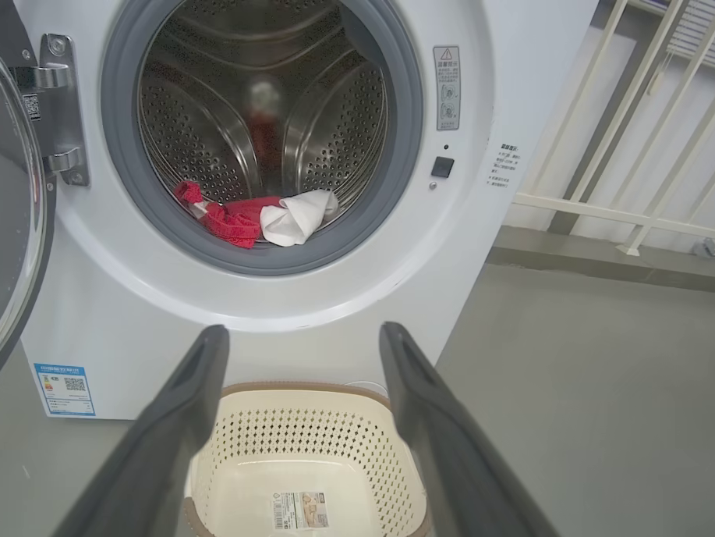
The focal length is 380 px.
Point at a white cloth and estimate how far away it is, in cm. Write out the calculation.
Location: (293, 219)
Opposite edges: (294, 196), (306, 240)
Apparent size = sqrt((306 - 294)^2 + (240 - 196)^2) = 46 px
Actual size ≈ 6.5 cm
Distance = focal length * actual size / apparent size = 380 * 6.5 / 46 = 53.7 cm
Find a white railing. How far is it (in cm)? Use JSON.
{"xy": [671, 186], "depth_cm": 145.2}
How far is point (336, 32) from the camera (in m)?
0.662
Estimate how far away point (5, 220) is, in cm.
27.4
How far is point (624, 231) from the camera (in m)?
1.661
